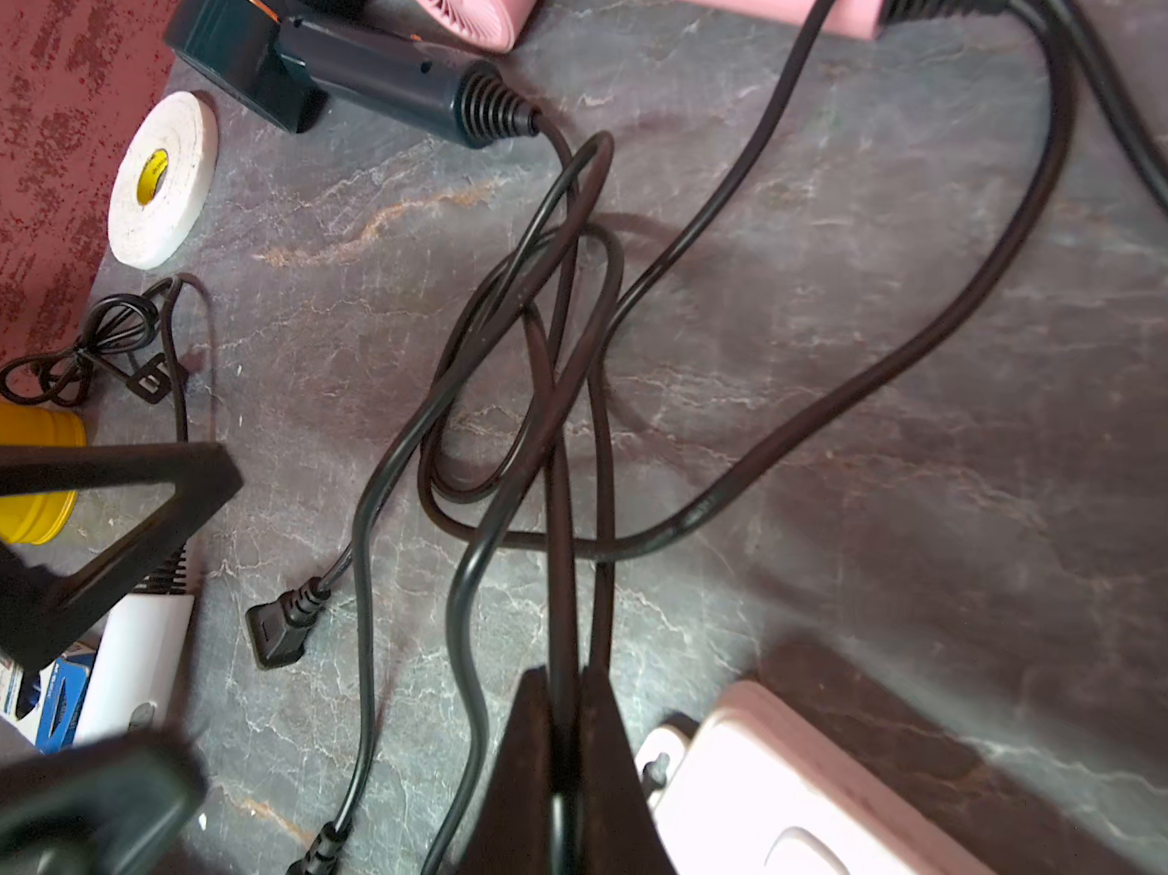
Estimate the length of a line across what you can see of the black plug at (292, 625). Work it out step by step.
Real size ≈ 2.4 cm
Edge pixels: (279, 597), (304, 649)
Size in the image = √((304 - 279)² + (649 - 597)²) = 58 px
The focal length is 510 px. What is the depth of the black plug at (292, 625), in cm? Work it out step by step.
Distance = focal length × real size / size in the image = 510 × 2.4 / 58 = 21.1 cm
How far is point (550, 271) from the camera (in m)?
0.174
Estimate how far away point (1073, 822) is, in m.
0.113
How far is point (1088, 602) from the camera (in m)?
0.118
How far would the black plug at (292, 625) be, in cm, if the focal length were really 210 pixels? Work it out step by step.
Distance = focal length × real size / size in the image = 210 × 2.4 / 58 = 8.7 cm
